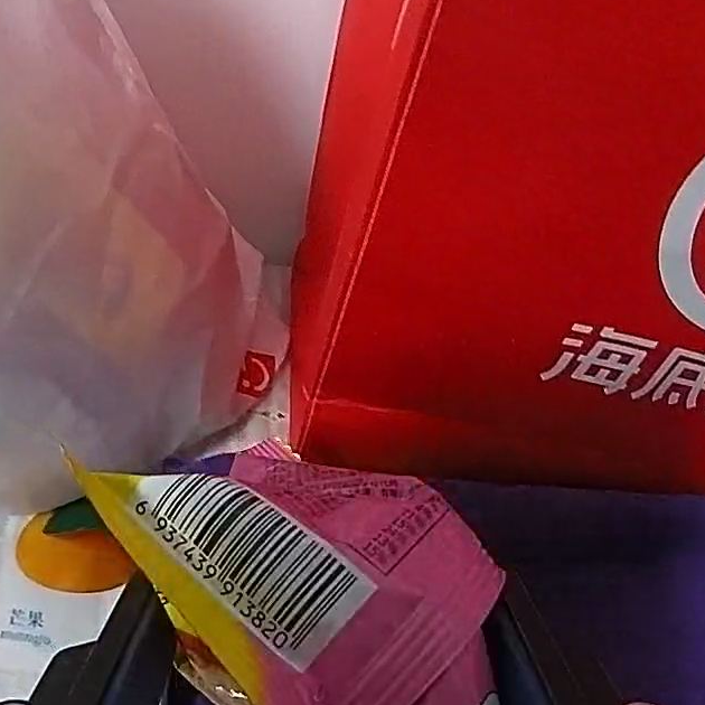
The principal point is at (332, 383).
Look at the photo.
Give the position of the barcode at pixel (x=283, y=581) in the camera frame (x right, y up, z backward), in m.
(-0.006, -0.024, -0.095)
